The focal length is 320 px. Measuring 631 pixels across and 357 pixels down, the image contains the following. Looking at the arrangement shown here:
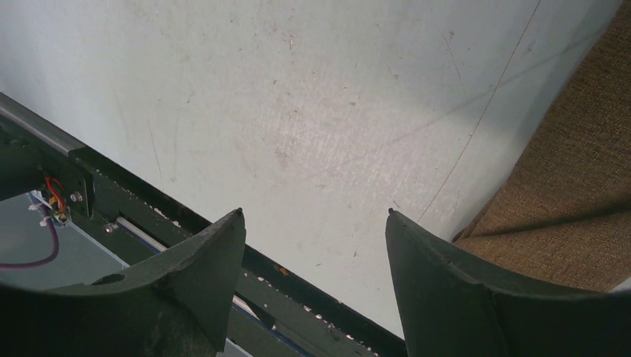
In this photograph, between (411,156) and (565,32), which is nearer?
(565,32)

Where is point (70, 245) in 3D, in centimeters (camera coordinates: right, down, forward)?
(-37.2, 10.1, 47.7)

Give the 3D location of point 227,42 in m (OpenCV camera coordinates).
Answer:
(-0.067, -0.100, 0.236)

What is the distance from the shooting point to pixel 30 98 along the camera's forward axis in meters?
0.381

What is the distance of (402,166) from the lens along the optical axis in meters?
0.214

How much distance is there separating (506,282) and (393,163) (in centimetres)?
15.0

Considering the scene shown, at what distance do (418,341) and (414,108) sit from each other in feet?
0.450

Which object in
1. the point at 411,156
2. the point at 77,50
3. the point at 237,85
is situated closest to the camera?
the point at 411,156

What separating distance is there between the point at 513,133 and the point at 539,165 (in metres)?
0.030

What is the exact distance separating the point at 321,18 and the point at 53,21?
29.0 centimetres

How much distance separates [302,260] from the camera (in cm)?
28.6

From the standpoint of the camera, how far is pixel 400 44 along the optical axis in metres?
0.187

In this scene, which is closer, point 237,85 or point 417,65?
point 417,65

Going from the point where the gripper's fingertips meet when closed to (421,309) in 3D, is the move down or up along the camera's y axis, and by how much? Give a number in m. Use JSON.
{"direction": "down", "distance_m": 0.024}

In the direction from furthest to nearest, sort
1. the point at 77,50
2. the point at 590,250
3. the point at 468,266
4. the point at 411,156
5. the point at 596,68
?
the point at 77,50
the point at 411,156
the point at 590,250
the point at 596,68
the point at 468,266

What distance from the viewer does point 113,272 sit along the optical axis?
0.446 meters

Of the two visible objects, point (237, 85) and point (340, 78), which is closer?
point (340, 78)

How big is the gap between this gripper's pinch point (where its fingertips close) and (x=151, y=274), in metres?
0.082

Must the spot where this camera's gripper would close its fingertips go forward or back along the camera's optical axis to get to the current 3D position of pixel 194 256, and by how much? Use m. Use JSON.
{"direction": "back", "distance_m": 0.060}

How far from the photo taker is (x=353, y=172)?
0.231m

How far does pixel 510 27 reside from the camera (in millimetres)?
162

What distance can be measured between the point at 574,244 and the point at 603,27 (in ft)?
0.336

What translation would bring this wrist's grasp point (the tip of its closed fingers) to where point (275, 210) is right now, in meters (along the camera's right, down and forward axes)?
(-0.035, 0.011, 0.129)

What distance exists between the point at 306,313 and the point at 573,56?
0.910 feet

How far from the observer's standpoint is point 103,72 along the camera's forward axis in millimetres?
308

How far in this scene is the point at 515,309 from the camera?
0.173ft

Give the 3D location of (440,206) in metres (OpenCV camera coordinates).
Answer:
(0.081, 0.018, 0.212)
